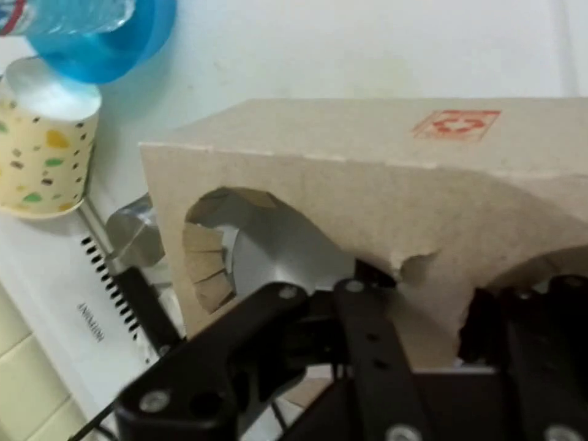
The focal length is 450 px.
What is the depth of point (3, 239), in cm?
43.0
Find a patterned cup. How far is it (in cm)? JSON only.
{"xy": [28, 164], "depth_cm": 32.2}
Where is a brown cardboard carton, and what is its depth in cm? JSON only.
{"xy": [488, 193], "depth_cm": 10.8}
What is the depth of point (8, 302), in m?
0.473
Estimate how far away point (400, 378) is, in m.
0.087
